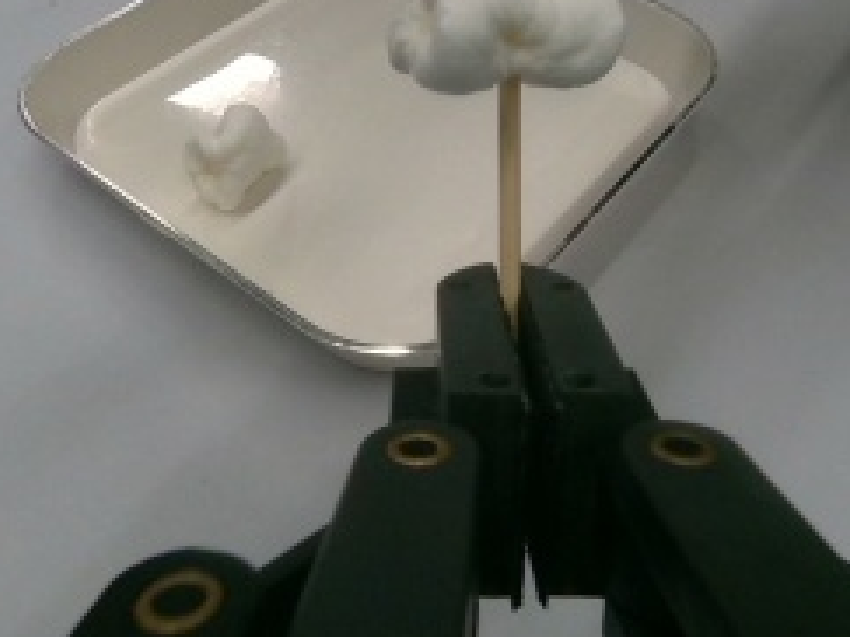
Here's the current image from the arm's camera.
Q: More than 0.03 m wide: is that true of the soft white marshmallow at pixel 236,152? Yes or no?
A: No
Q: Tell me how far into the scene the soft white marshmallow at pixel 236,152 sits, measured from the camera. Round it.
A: It's about 18 cm away.
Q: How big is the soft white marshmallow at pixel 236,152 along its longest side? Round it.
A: It's 2 cm long.
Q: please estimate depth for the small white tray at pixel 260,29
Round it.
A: Its depth is about 24 cm.
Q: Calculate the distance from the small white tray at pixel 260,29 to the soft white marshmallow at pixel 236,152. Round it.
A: Around 8 cm, point to point.
